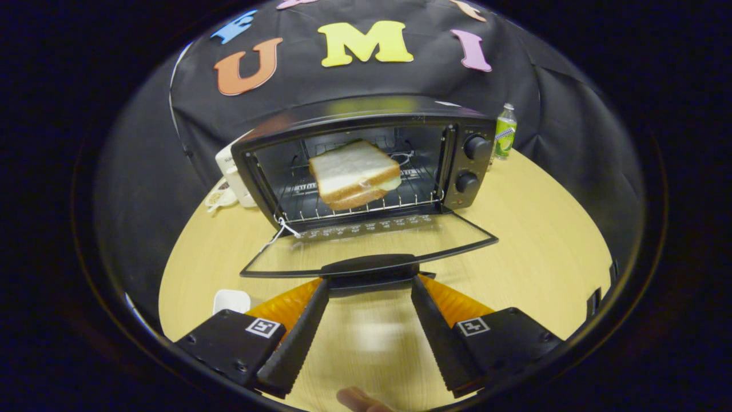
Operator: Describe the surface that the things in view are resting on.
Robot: They are resting on a light wooden table.
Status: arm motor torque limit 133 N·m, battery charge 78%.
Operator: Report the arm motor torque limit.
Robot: The arm motor torque limit is 133 N·m.
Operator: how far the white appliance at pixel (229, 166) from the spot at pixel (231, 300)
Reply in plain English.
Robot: The white appliance at pixel (229, 166) and the spot at pixel (231, 300) are 0.263 m apart.
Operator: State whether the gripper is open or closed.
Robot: The gripper is open.
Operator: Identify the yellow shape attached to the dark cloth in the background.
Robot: It is a yellow letter M.
